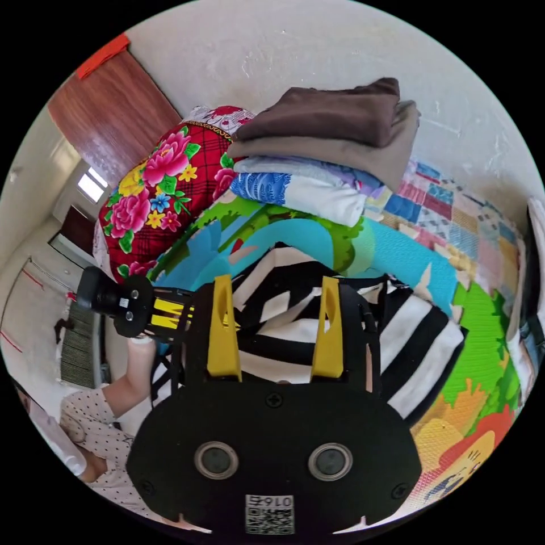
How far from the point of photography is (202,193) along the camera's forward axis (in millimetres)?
501

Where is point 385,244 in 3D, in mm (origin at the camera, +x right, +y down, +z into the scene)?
(208, -62, 251)

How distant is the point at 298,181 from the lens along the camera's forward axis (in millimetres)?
303

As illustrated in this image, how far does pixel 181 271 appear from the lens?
0.435 meters

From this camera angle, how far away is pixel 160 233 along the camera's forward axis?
47.9 centimetres

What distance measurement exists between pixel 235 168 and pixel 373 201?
1.281ft

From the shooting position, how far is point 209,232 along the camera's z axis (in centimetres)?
47.0

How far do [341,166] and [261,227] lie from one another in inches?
9.14

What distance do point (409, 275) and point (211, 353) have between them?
0.297m

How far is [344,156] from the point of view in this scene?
0.644 feet

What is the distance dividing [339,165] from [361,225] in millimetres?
128

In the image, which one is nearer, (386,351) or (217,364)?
(217,364)

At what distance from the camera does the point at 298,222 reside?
35.2cm

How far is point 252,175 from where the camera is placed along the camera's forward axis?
1.286 feet

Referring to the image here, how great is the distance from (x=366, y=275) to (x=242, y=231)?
12.43 inches

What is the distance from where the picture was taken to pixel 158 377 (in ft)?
0.953

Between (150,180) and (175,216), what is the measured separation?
25.5cm

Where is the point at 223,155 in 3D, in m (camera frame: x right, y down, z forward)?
(-0.189, -0.457, 0.475)

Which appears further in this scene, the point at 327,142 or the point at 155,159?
the point at 155,159

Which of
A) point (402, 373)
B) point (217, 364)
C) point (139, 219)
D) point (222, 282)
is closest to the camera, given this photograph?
point (217, 364)

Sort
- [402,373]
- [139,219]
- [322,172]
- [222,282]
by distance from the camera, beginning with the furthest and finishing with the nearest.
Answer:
[139,219], [322,172], [402,373], [222,282]

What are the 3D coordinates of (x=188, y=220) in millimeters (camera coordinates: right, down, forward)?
(-316, -211, 516)

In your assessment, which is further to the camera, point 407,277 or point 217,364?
point 407,277
